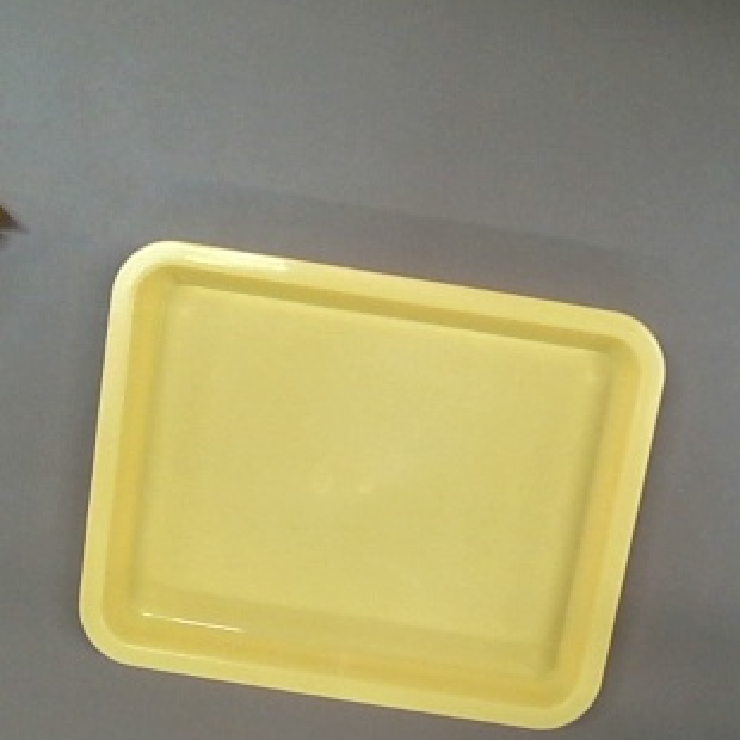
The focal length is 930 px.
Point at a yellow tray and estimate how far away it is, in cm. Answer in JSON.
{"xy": [371, 483], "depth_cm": 59.4}
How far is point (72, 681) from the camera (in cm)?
62.1
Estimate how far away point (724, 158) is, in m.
0.556
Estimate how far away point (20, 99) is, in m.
0.560
